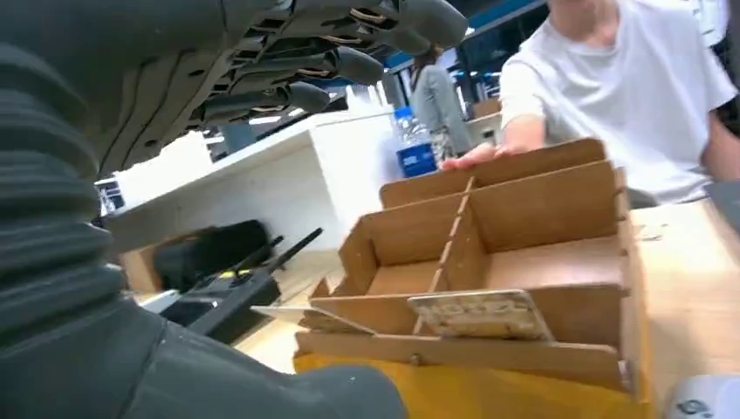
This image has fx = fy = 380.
- closest between the spot at (175, 315) and the spot at (546, 399): The spot at (546, 399)
- the spot at (500, 329) depth value: 17.0 cm
- measured depth of the spot at (616, 295): 16.8 cm
- the spot at (616, 295) to the spot at (546, 399) dist: 5.6 cm
- depth to the spot at (405, 369): 21.2 cm
- viewer distance to the spot at (601, 374): 15.3 cm
- distance from the spot at (405, 369) to the spot at (175, 315): 44.3 cm
